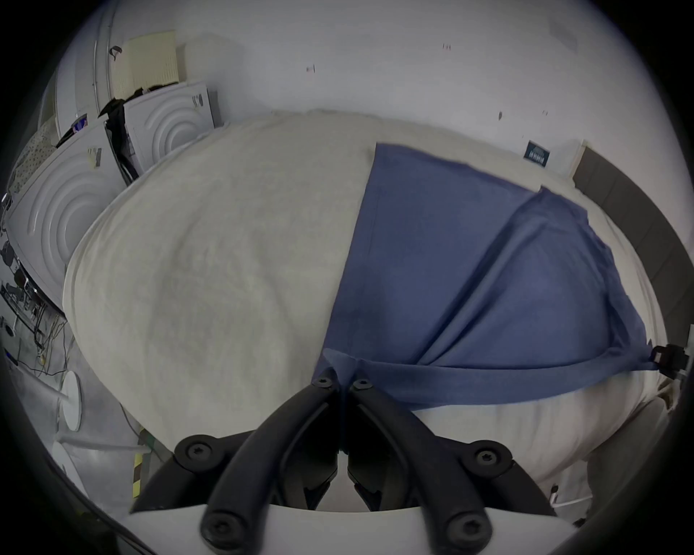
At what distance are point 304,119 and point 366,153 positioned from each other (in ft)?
1.634

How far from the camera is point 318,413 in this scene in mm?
67

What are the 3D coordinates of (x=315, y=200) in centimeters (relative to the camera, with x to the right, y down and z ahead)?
(-3.9, -9.7, 24.2)

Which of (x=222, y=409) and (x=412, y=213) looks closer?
(x=222, y=409)

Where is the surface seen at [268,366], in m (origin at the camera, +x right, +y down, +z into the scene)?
(-0.054, 0.060, 0.126)

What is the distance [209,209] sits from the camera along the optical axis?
23.5 centimetres

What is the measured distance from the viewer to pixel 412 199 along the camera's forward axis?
24.9 cm

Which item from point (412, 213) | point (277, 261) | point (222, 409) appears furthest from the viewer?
point (412, 213)

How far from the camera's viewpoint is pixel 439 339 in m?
0.143

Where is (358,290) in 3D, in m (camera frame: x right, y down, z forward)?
(0.009, 0.010, 0.166)

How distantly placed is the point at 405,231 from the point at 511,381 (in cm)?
17.9

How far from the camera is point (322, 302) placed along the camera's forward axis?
158 millimetres

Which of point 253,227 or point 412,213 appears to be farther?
point 412,213

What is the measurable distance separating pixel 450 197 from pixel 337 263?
0.205 m

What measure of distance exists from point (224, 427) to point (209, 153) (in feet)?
1.975

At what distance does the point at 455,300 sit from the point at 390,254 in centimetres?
7.3

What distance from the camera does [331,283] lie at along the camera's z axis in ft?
0.553

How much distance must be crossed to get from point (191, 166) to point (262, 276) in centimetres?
44.4

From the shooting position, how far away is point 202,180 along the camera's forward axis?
0.966 feet

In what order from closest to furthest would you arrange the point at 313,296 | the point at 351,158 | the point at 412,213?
1. the point at 313,296
2. the point at 412,213
3. the point at 351,158

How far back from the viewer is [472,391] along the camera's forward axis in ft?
0.388

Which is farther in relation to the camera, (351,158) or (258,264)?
(351,158)

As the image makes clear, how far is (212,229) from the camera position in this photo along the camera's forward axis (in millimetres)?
209
